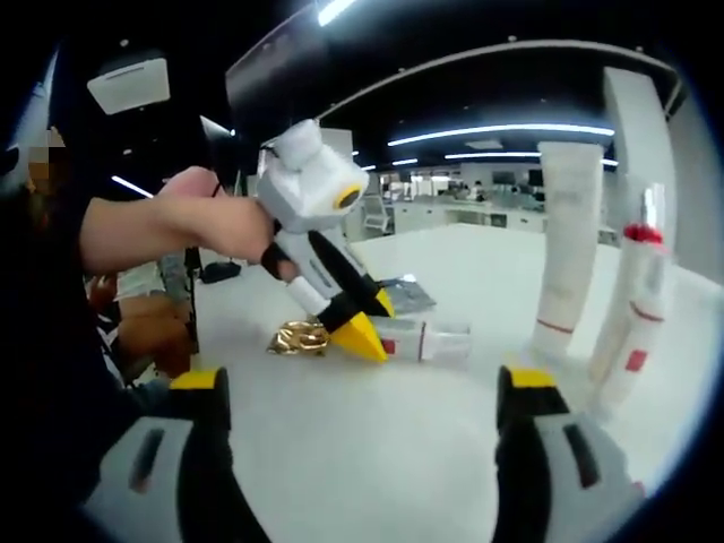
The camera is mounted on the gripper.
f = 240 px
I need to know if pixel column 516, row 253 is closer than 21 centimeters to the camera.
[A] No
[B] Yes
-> A
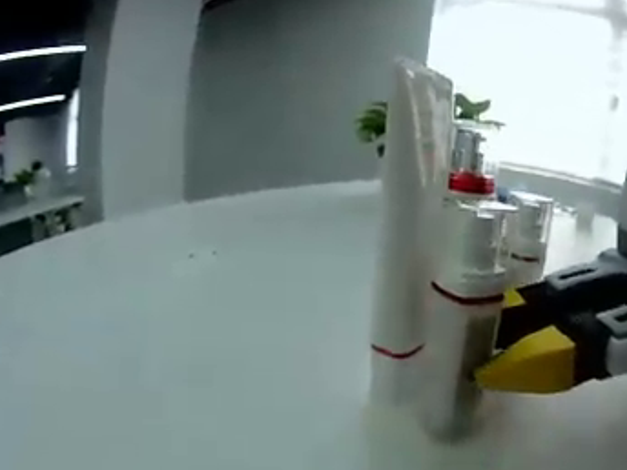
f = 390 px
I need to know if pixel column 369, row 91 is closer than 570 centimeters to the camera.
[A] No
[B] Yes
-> B
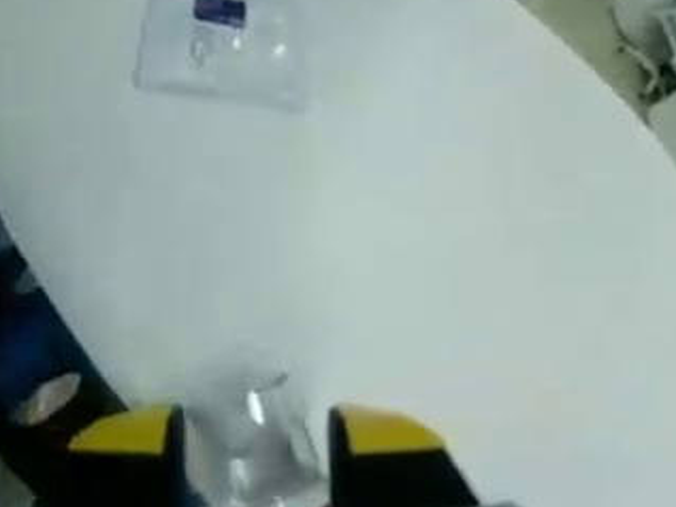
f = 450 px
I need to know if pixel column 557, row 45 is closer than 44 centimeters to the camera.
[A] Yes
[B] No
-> A
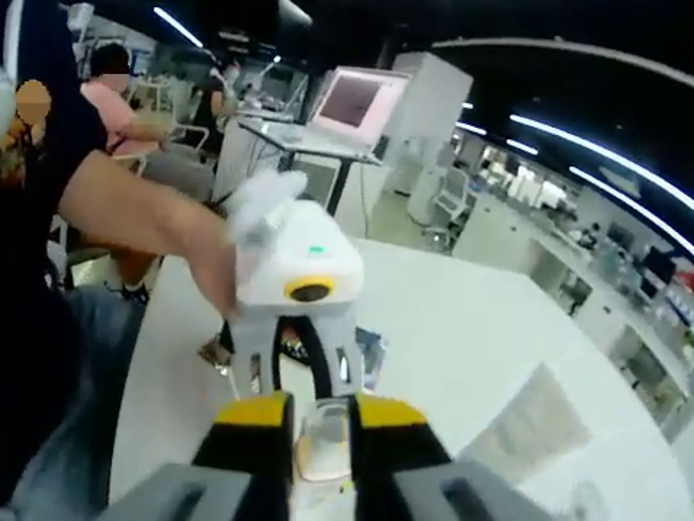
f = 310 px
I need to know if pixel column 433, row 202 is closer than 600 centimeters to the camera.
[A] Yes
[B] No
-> A
